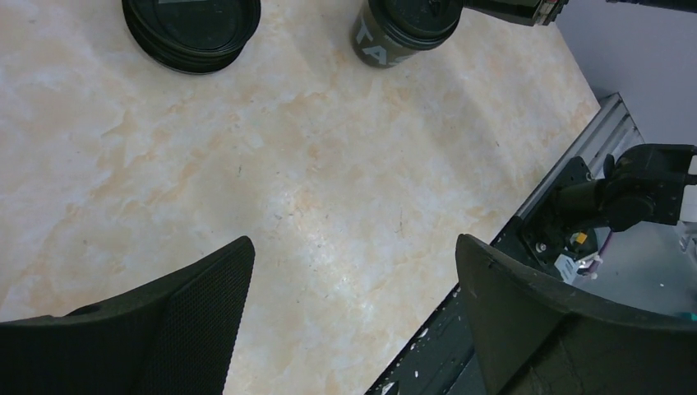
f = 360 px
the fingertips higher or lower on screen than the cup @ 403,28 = lower
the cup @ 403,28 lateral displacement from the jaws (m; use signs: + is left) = -0.041
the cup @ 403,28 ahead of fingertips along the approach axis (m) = 0.222
